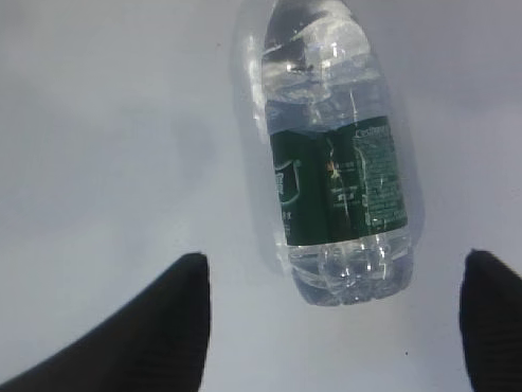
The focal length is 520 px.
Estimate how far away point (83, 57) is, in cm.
28.7
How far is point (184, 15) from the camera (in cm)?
28.9
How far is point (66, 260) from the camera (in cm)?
28.4
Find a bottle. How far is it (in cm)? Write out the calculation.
Pixel: (338, 179)
Edge pixels: (267, 125), (388, 106)
Size in the image = sqrt((388 - 267)**2 + (125 - 106)**2) = 122 px
Real size ~ 5.9 cm
Depth = focal length * real size / size in the image = 520 * 5.9 / 122 = 25.1 cm
